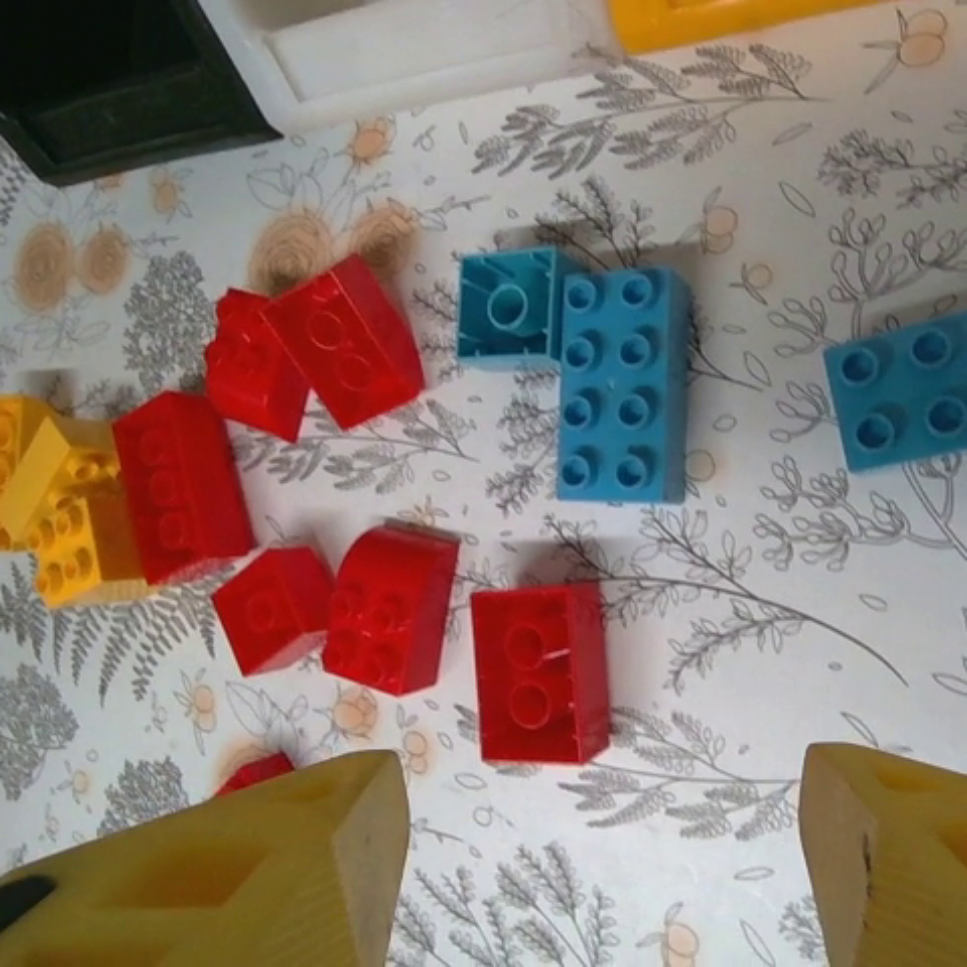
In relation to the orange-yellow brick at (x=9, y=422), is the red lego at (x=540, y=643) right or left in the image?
Right.
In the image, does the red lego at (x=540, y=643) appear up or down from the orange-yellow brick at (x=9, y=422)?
Down.
